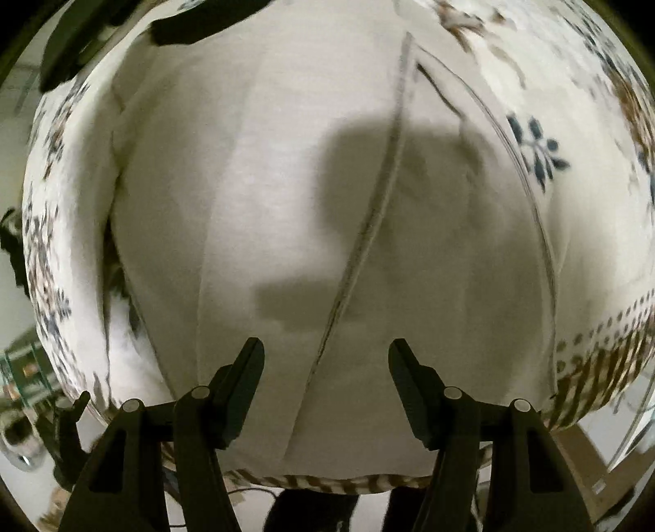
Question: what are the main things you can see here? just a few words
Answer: pale seamed fabric, floral cloth, black gripper fingers

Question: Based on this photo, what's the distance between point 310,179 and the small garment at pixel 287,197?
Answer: 1.3 cm.

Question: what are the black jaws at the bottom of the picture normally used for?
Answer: they're used for gripping and picking things up.

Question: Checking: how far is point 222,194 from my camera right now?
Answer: 10.9 cm.

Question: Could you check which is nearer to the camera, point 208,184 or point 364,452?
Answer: Point 208,184.

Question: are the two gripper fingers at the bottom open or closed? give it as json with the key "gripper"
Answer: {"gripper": "open"}

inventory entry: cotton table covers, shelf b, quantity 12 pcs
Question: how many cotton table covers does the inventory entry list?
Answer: it lists 12 pcs of cotton table covers.

